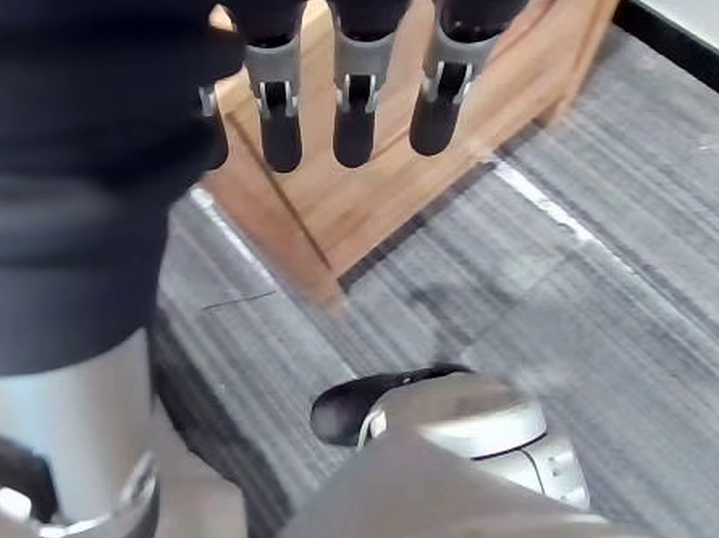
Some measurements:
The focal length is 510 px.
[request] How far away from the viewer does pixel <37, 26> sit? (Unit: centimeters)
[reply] 4.0
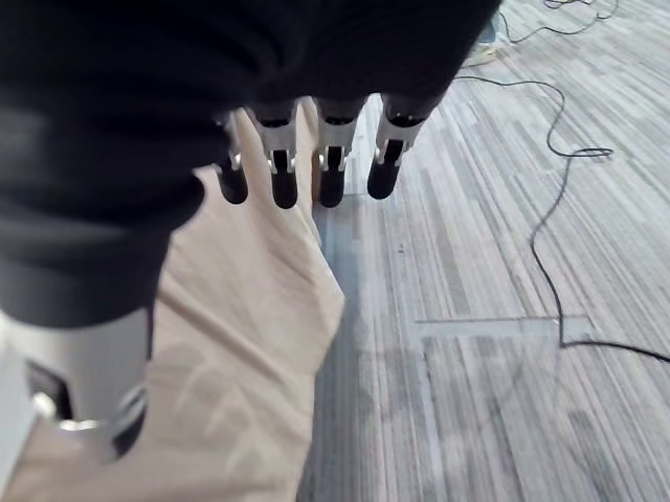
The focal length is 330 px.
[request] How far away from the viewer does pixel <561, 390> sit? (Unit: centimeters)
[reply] 54.3
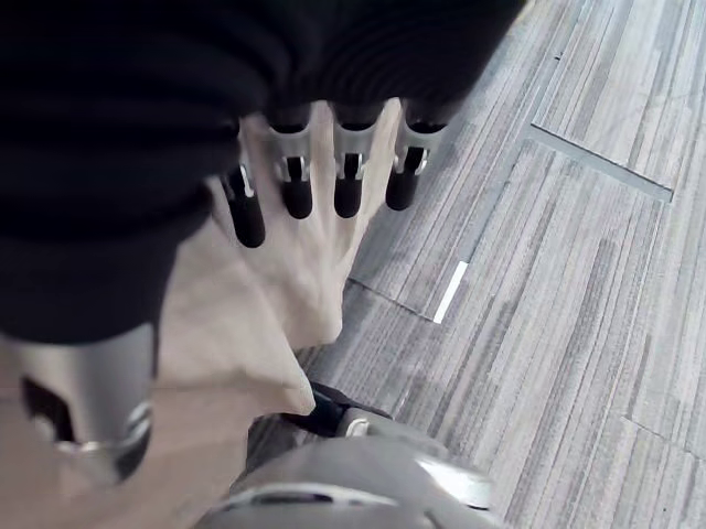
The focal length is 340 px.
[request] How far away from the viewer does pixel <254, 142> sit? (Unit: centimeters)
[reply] 16.5
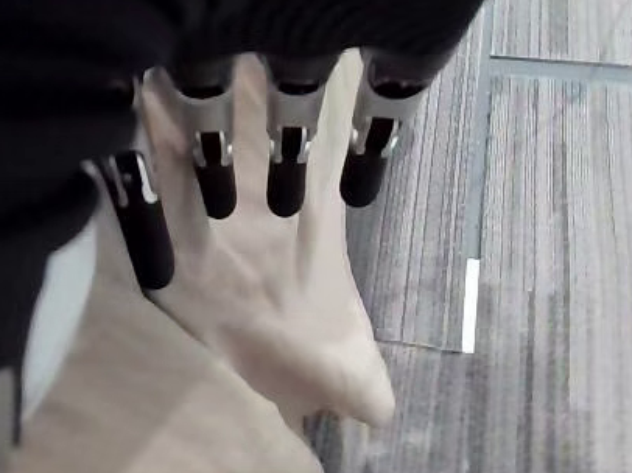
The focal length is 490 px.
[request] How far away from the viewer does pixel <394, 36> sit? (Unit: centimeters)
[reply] 8.9
